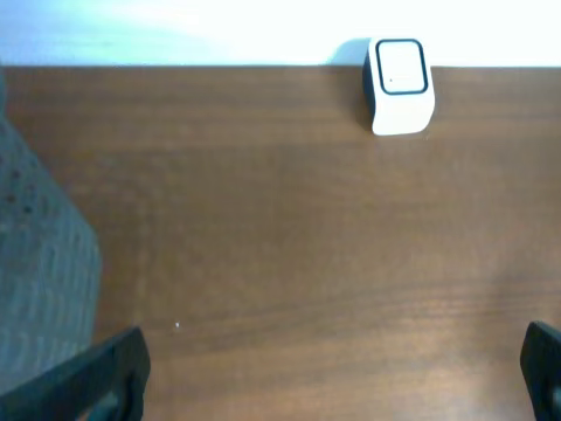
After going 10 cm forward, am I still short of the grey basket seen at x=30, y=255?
Yes.

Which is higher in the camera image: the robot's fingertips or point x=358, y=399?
In the camera image, the robot's fingertips appear higher than point x=358, y=399.

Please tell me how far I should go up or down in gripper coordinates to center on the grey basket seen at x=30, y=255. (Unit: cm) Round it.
Move the gripper 8 cm down.

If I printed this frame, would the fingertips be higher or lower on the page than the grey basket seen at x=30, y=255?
The fingertips are lower in the frame.

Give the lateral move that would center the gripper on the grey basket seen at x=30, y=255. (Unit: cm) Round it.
Estimate: 23 cm to the left.

